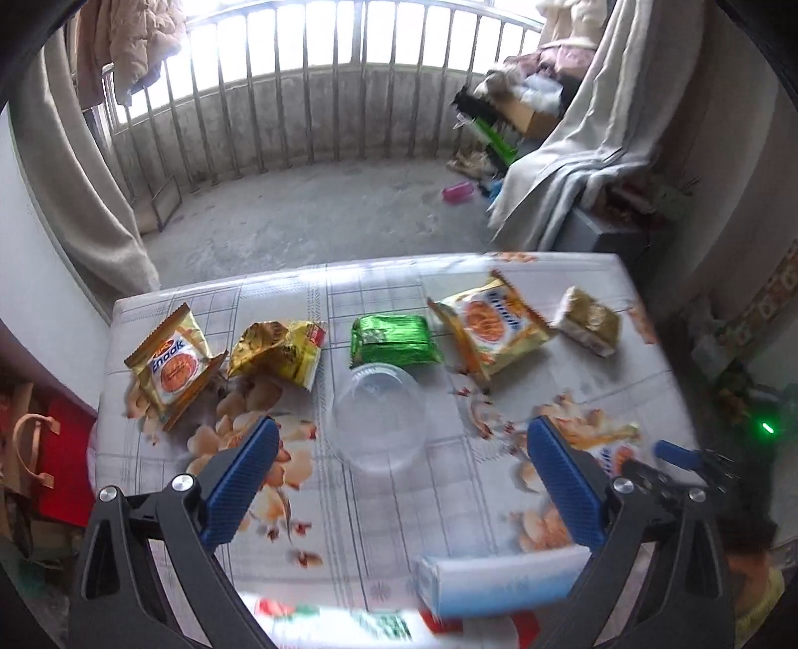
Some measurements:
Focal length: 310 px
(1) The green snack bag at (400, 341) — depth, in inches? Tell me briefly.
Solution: Measured from the camera, the green snack bag at (400, 341) is 10.0 in away.
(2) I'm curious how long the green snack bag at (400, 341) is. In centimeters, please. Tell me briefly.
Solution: In real life, the green snack bag at (400, 341) is about 6.8 cm long.
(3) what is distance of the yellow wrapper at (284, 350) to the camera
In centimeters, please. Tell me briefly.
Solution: The camera sees the yellow wrapper at (284, 350) at a depth of 22.9 cm.
